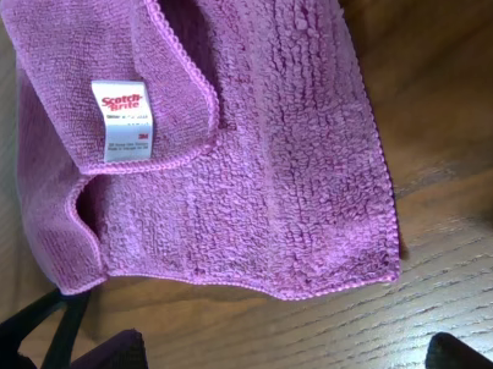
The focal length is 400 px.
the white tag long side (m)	0.033
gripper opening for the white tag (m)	0.021
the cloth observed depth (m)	0.163
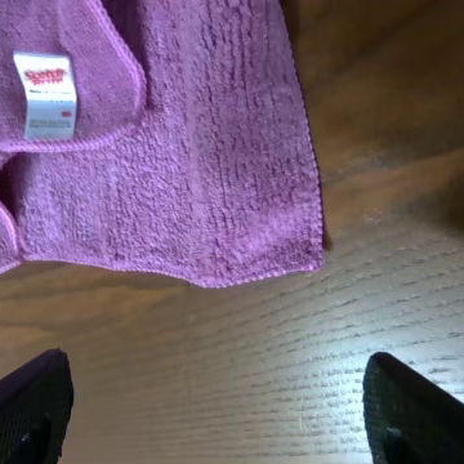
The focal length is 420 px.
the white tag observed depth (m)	0.163
